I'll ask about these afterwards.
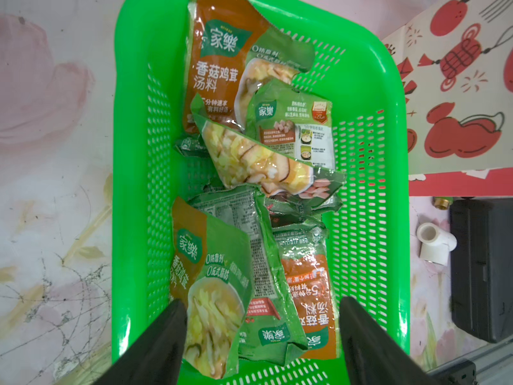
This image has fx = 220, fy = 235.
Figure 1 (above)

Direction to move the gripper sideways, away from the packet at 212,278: right.
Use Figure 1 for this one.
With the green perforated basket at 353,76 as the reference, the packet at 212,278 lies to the left in the picture.
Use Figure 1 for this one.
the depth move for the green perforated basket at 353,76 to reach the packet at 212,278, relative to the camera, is closer
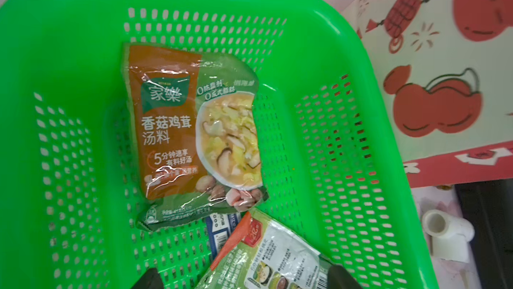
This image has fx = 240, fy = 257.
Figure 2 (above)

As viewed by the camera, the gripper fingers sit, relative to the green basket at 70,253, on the right.
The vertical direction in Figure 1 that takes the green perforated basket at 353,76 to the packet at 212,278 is down.
